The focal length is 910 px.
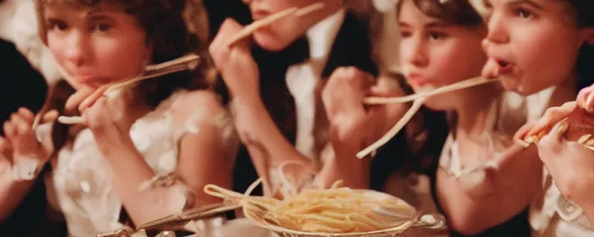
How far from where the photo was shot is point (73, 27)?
2651 millimetres

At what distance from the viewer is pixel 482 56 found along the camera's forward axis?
2.29m

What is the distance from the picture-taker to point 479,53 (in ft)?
7.53

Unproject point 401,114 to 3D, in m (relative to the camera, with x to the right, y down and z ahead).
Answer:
(0.28, -0.01, 2.47)

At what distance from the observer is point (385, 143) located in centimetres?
249

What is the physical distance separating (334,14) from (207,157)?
552mm

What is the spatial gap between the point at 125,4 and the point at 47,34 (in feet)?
0.91

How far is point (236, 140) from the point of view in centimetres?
263

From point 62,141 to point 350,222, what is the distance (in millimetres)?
1118

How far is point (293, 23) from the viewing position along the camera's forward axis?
100 inches

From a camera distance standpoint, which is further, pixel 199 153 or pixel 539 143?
pixel 199 153

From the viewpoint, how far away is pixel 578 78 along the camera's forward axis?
215cm

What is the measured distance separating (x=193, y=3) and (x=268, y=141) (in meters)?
0.45

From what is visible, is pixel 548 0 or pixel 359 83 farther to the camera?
pixel 359 83

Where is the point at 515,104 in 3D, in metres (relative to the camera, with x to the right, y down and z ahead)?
(0.54, -0.03, 2.26)

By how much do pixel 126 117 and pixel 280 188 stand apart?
0.50 meters

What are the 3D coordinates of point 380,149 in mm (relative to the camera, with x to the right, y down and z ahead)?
(231, 85, 2502)

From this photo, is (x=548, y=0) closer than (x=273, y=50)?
Yes

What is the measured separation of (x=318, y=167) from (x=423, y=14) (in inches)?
21.1

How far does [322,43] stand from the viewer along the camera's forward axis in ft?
8.31

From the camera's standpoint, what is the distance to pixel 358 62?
2.51m
